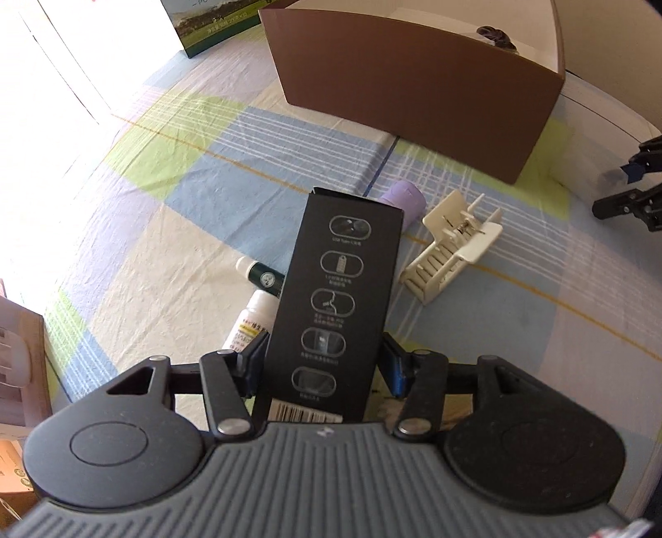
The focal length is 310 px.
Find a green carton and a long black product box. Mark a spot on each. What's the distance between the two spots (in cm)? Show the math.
Green carton: pixel (206, 25), depth ≈ 37.2 cm
Long black product box: pixel (339, 298), depth ≈ 11.9 cm
Gap in the image plane ≈ 45.9 cm
Depth gap = 37.2 - 11.9 = 25.3 cm
Total distance = √(gap in the image plane² + depth gap²) = √(45.9² + 25.3²) = 52.4 cm
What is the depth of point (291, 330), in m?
0.117
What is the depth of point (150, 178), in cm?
29.2
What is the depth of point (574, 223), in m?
0.207
